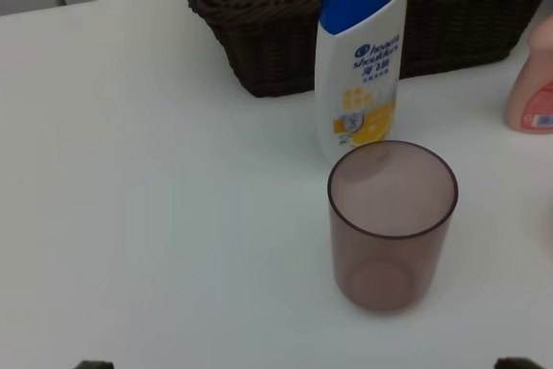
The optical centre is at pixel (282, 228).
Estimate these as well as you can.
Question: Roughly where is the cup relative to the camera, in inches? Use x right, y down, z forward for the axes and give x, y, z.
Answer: [2.7, -0.1, 14.5]

